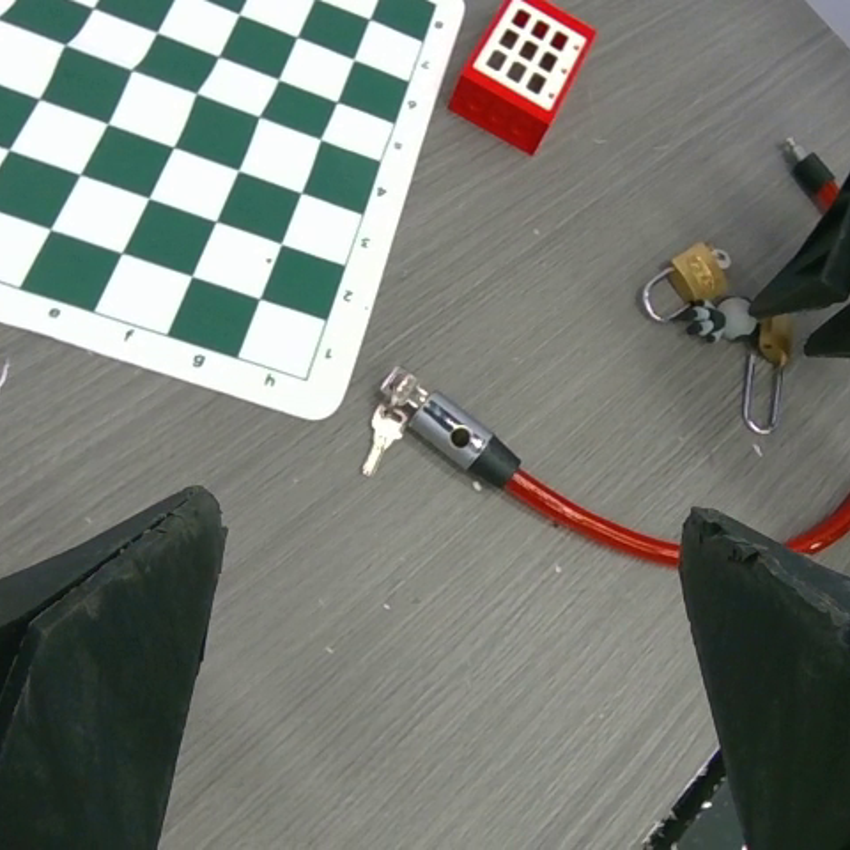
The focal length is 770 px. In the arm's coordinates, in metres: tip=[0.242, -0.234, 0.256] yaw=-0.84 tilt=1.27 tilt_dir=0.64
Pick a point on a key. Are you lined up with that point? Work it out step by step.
Key: pixel (390, 420)
Where the gripper would land if lowered straight down: (326, 650)
Gap right in the image: about 0.025 m
Gap up in the image: about 0.120 m
Image right, in the arm's axes = (cos(yaw), sin(yaw)) = (cos(-0.84), sin(-0.84)) = (0.667, -0.745)
Image up, in the arm's axes = (-sin(yaw), cos(yaw)) = (0.745, 0.667)
Move = gap right * image right + gap up * image up = 0.025 * (0.667, -0.745) + 0.120 * (0.745, 0.667) = (0.106, 0.061) m
New position = tip + move = (0.242, -0.234) + (0.106, 0.061) = (0.348, -0.173) m
Distance to move = sqrt(0.106^2 + 0.061^2) = 0.122 m
Lined up (within 0.02 m)? 0.122 >= 0.02, so no
